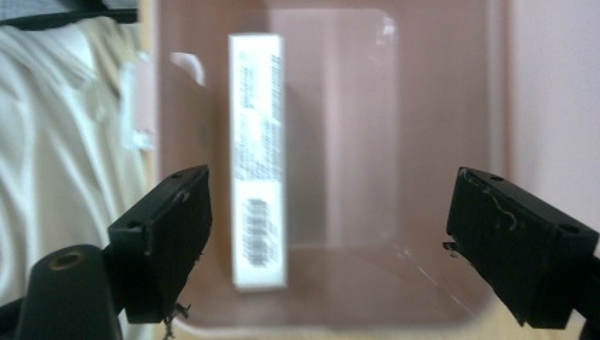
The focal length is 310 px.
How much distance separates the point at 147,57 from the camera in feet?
0.469

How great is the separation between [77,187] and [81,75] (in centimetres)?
9.6

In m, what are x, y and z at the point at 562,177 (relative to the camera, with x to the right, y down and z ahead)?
(0.227, 0.007, 0.264)

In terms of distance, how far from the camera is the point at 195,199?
0.282 feet

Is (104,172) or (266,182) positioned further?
(104,172)

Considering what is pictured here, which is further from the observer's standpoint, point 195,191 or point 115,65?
point 115,65

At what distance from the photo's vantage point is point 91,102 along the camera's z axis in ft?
0.859

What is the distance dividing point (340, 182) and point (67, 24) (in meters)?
0.276

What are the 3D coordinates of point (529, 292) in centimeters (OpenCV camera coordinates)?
(5.2, 2.7, 6.8)

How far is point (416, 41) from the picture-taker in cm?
25.4

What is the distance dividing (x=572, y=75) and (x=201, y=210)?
0.346 m

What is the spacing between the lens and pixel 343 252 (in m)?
0.264

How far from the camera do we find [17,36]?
0.848ft

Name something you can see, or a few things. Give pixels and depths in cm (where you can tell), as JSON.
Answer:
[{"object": "white carton", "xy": [258, 159], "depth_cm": 15.5}, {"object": "pink box", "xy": [396, 298]}]

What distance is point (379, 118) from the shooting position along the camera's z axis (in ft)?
0.870

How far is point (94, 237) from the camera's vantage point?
26.4cm

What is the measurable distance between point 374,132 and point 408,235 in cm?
9.3

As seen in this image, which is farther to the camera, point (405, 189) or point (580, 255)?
point (405, 189)
